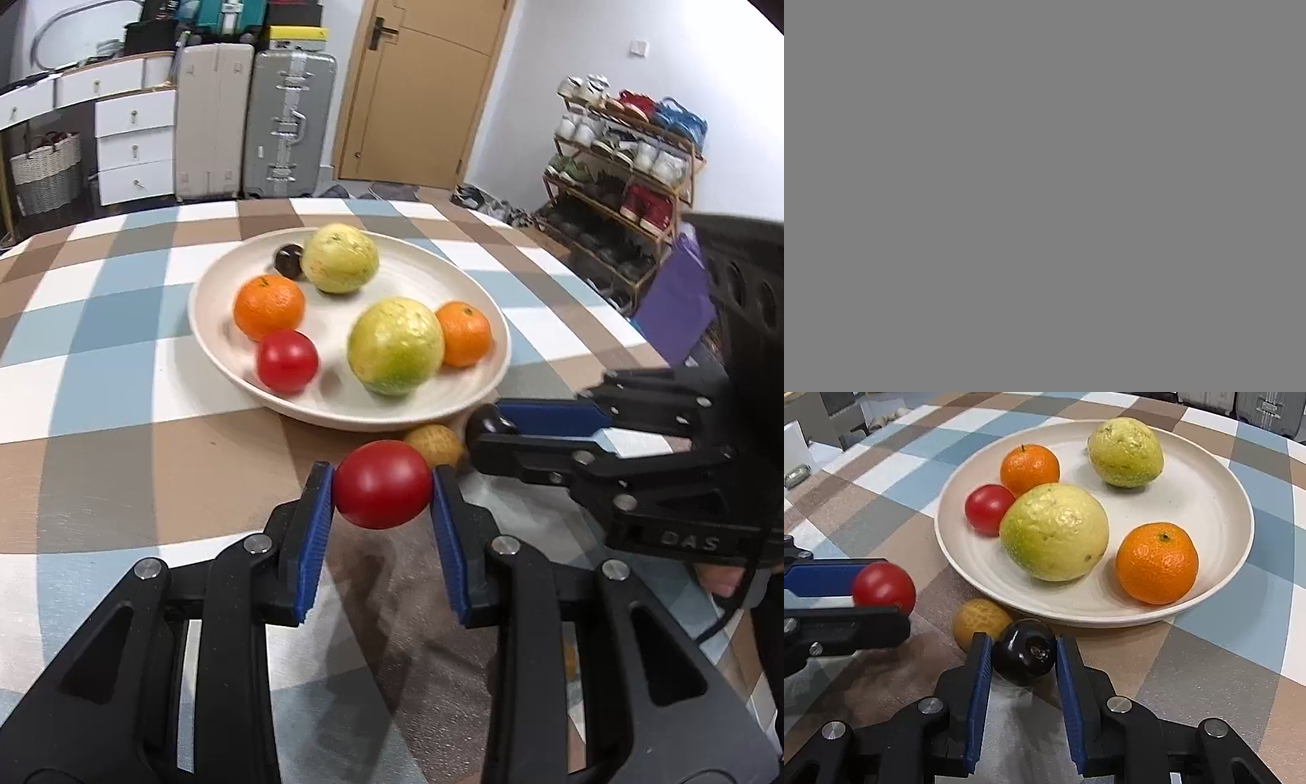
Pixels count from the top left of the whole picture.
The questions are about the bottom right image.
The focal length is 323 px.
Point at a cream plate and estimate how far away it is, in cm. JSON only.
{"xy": [1207, 496], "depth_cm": 19.6}
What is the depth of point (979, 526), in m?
0.194
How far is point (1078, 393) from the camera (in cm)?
39.0
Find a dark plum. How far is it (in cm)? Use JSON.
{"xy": [1024, 652], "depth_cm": 11.8}
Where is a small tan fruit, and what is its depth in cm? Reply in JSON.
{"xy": [978, 620], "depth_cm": 13.6}
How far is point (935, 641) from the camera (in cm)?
16.1
